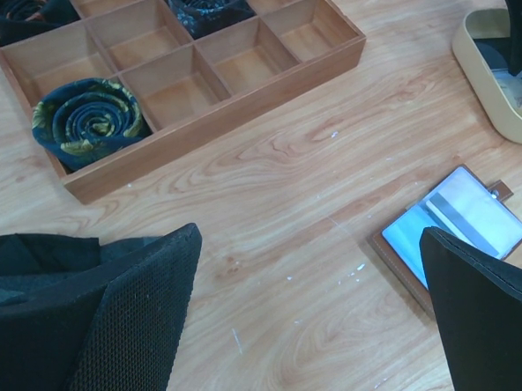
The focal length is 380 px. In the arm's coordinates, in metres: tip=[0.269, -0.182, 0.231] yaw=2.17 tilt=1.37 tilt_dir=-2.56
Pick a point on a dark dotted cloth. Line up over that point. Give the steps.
Dark dotted cloth: pixel (207, 3)
Spot straight below the gripper: (286, 318)
Error right in the picture ≈ -0.110 m
Error up in the picture ≈ 0.326 m
Picture right, in the arm's axes = (cos(yaw), sin(yaw)) = (cos(2.17), sin(2.17)) = (-0.564, 0.826)
Picture up, in the arm's axes = (-sin(yaw), cos(yaw)) = (-0.826, -0.564)
Move = error right · picture right + error up · picture up = -0.110 · (-0.564, 0.826) + 0.326 · (-0.826, -0.564) = (-0.207, -0.275) m
New position = tip + move = (0.269, -0.182) + (-0.207, -0.275) = (0.062, -0.457) m
Length of the move = √((-0.207)² + (-0.275)²) = 0.344 m
Lined up already (within 0.02 m)? 0.344 ≥ 0.02, so no
